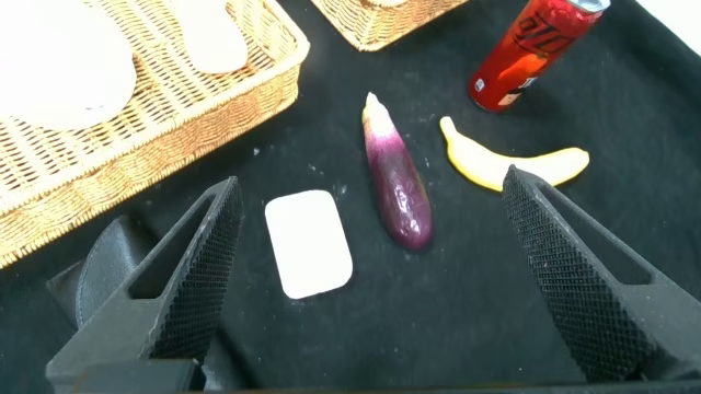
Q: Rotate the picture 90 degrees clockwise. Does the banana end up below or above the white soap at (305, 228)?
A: below
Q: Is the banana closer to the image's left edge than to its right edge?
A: no
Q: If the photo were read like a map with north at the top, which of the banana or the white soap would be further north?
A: the banana
